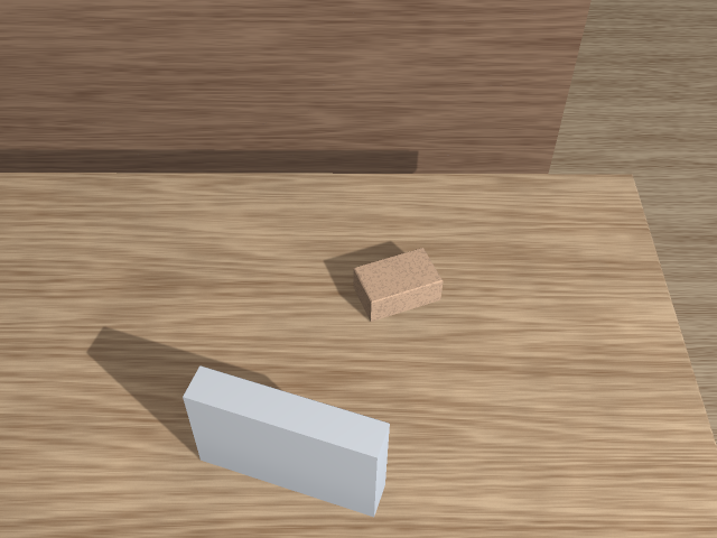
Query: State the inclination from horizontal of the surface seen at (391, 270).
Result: 0 degrees.
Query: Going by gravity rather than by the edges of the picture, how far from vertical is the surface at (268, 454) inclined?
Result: 0 degrees.
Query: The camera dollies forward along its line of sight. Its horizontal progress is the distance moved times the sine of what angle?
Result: 40 degrees.
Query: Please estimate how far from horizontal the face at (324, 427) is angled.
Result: 0 degrees.
